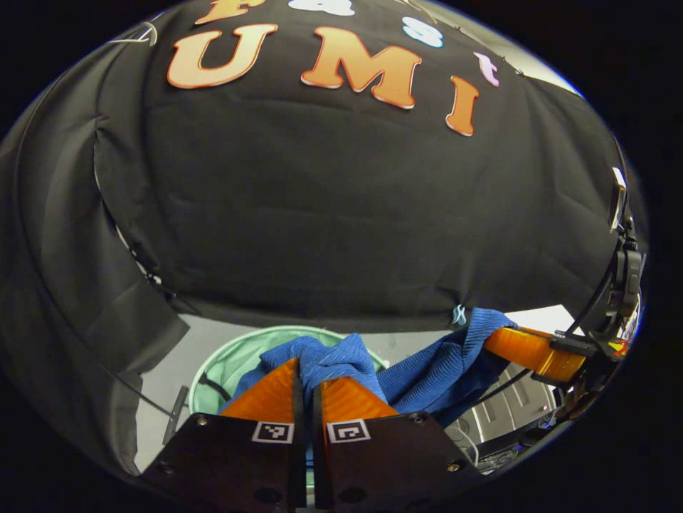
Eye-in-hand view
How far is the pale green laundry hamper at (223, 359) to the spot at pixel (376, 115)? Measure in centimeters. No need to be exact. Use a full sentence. The vector from the pale green laundry hamper at (223, 359) to the spot at pixel (376, 115) has a length of 81 centimeters.
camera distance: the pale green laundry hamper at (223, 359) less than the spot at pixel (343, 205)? Yes
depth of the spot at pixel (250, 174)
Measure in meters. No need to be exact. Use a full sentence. Seen from the camera, the spot at pixel (250, 174) lies at a depth of 0.60 meters.
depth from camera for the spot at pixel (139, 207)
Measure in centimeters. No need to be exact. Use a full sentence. From the lens, the spot at pixel (139, 207) is about 54 centimeters away.
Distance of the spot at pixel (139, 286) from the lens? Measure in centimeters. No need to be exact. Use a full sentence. The spot at pixel (139, 286) lies at roughly 60 centimeters from the camera.
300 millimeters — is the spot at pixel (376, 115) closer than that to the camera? No
